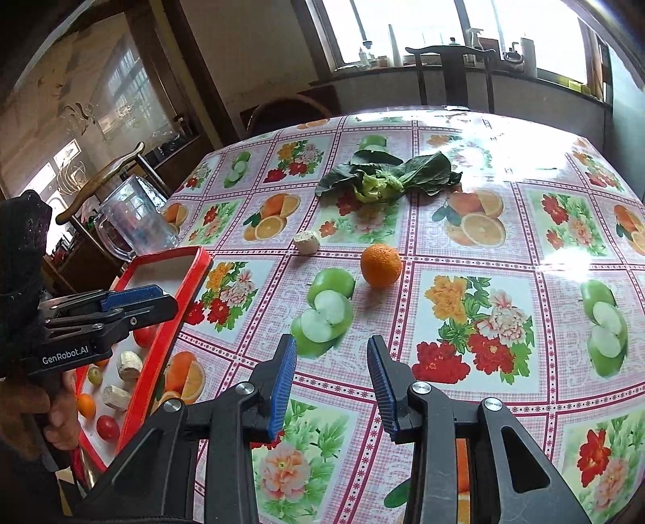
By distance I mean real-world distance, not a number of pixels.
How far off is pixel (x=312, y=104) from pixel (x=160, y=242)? 1459mm
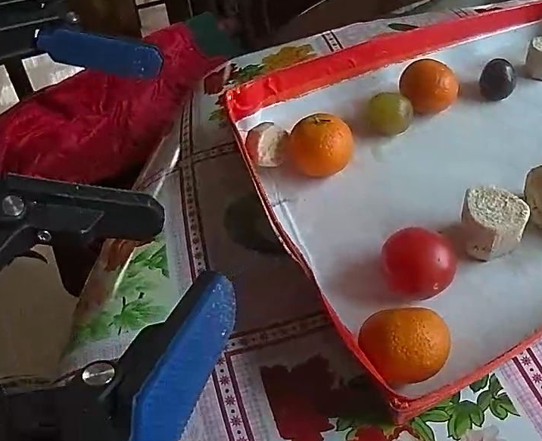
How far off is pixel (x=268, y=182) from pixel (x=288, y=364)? 103mm
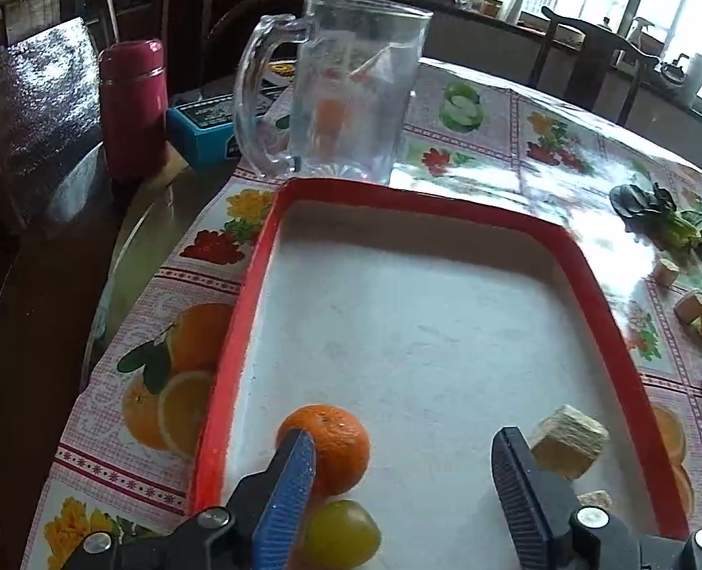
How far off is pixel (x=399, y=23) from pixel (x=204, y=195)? 186mm
